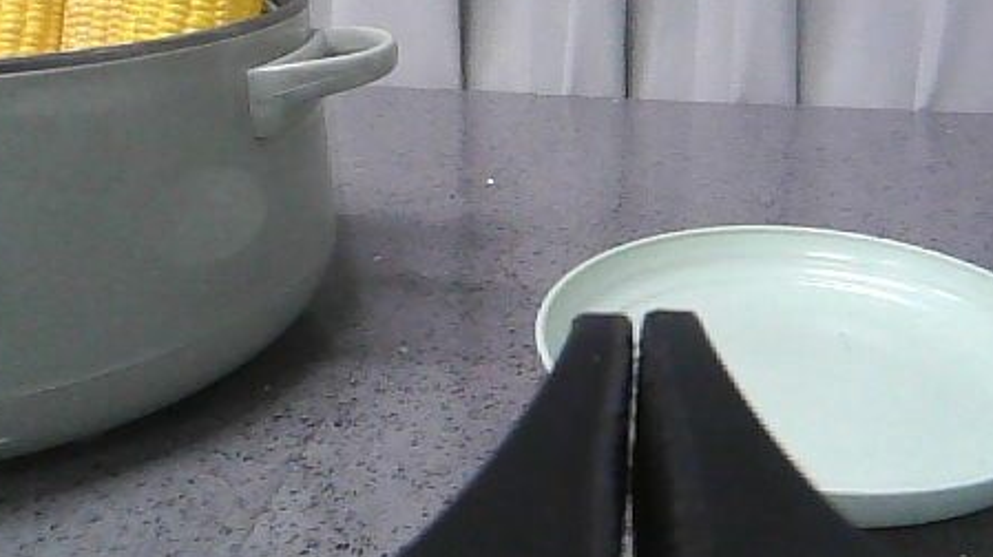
Compared with the jaws, the green plate at (905, 372) is off to the right.
The along-axis distance from the fingertips to the green plate at (905, 372) works out to 247 mm.
